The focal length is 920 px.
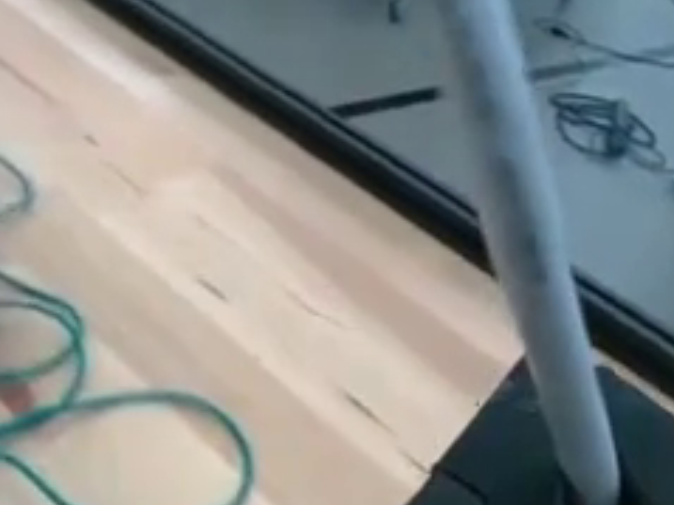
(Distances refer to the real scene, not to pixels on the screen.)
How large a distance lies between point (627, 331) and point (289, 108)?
0.789ft

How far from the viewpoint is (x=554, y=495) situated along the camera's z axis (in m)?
0.069

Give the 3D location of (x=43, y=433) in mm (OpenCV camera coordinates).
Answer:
(-96, 60, 325)

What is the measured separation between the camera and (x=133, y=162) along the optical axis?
487mm

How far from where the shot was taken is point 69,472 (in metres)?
0.313

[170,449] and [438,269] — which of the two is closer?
[170,449]

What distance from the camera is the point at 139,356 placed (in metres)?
0.365

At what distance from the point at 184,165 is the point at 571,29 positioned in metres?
3.187

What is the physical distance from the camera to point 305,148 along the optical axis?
534 mm

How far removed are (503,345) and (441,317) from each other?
1.25 inches

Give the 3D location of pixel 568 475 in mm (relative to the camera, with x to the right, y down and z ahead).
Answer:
(20, 19, 75)

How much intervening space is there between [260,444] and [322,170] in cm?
21.5

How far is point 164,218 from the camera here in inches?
17.61

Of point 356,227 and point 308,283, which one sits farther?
point 356,227

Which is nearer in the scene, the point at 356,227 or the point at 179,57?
the point at 356,227

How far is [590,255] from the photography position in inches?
80.48

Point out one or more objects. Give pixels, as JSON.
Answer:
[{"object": "white cord", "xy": [480, 40]}]

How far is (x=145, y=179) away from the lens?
0.476m
